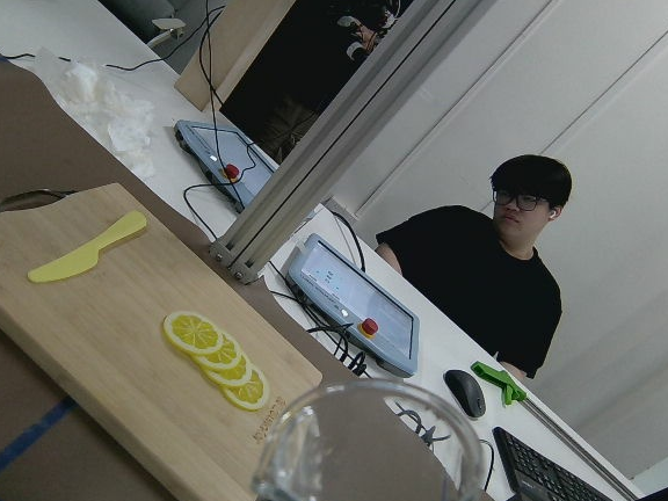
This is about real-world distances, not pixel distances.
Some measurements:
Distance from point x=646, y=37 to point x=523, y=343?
1.44 meters
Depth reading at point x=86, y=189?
0.60 meters
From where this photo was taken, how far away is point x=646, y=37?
2.13 meters
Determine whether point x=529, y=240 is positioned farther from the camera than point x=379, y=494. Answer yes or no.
yes
